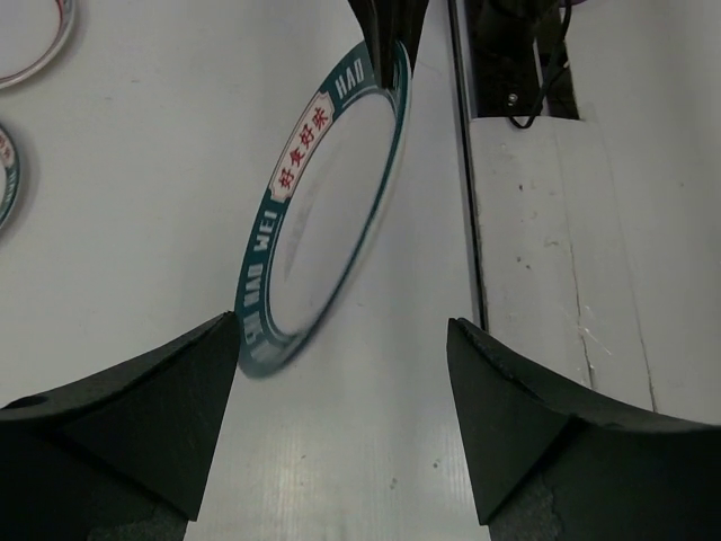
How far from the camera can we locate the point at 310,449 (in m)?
0.399

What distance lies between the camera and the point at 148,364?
0.097 meters

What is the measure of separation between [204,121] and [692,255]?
53.2cm

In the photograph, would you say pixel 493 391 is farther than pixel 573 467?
Yes

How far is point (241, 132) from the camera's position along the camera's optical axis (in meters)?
0.487

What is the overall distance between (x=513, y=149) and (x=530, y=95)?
69 millimetres

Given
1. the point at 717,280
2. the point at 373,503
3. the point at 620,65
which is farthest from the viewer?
the point at 620,65

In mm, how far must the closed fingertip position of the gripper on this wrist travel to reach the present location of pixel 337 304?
285

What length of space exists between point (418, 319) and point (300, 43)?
35.3 cm

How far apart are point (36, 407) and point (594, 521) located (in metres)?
0.088

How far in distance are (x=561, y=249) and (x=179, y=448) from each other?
0.418 m

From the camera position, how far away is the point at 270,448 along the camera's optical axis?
400mm

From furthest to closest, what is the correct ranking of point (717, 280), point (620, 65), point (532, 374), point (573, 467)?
point (620, 65) → point (717, 280) → point (532, 374) → point (573, 467)

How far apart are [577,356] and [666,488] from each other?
0.400 metres

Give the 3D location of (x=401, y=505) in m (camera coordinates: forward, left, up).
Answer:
(0.383, -0.037, -0.203)

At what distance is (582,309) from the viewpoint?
42.0cm

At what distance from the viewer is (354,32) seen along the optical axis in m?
0.519

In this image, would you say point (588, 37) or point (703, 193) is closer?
point (703, 193)

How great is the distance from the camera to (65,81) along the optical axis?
516mm

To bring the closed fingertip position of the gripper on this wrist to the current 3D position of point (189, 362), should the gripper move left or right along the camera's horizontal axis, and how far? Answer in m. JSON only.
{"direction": "left", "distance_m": 0.036}

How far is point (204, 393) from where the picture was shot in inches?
4.68

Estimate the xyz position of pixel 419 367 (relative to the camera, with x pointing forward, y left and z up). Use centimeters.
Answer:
(41.4, -5.7, -8.9)

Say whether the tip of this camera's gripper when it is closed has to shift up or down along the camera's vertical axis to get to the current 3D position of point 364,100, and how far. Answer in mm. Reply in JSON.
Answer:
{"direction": "up", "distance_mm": 121}

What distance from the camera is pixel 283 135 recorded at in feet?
1.591

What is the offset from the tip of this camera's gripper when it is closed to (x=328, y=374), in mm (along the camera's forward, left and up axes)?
(266, 23, -78)

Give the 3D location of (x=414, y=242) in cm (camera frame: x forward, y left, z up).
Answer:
(44.8, -5.6, 3.1)

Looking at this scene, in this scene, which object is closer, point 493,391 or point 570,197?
point 493,391
